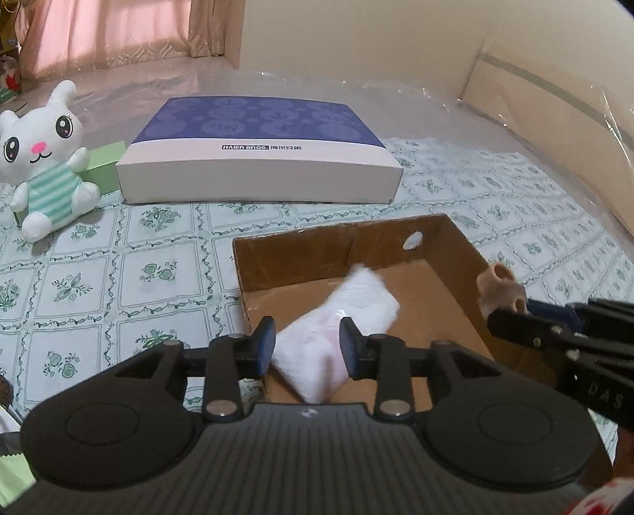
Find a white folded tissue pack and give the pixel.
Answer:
(333, 329)

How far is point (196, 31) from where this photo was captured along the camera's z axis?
1.253 m

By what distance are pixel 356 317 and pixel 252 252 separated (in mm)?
95

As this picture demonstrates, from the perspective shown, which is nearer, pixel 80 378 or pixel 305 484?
pixel 305 484

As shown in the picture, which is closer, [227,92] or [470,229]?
[470,229]

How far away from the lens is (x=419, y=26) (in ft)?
3.314

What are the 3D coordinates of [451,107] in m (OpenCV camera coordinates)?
(0.618, -0.627, 1.072)

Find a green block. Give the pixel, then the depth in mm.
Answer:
(101, 166), 303 mm

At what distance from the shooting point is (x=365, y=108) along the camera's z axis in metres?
0.742

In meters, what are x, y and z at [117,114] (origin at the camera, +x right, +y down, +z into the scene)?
(-0.456, -0.325, 0.540)

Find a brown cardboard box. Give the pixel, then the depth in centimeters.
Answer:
(301, 246), 24.1 centimeters

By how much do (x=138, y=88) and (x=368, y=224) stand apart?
0.896 metres

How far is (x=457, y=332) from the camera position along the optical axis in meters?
0.252

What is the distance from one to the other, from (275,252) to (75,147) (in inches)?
11.13

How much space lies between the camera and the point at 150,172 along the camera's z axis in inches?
11.81

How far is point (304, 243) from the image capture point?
0.786 ft

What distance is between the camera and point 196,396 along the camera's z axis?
175 mm

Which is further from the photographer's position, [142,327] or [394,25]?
[394,25]

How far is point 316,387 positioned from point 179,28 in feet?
6.229

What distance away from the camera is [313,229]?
23.4cm

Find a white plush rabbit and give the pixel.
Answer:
(44,159)
